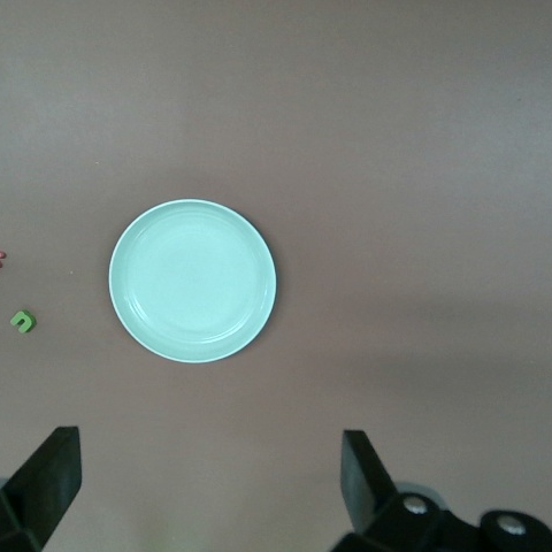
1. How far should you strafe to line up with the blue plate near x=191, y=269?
I'd say 2 in to the left.
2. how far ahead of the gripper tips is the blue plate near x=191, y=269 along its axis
Around 15 in to go.
